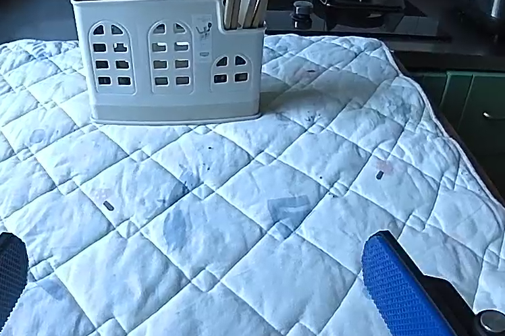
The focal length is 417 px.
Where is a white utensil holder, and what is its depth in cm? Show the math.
Position in the image: (171, 66)
Edges: (83, 56), (262, 49)
Size in pixels = sqrt((262 - 83)^2 + (56 - 49)^2) = 179 px
Real size: about 18.7 cm
Distance from the camera = focal length * real size / size in pixels = 417 * 18.7 / 179 = 43.6 cm
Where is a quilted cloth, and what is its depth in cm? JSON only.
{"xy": [194, 235], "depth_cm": 32.3}
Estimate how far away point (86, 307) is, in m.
0.265
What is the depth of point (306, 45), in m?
0.626
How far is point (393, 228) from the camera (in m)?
0.314
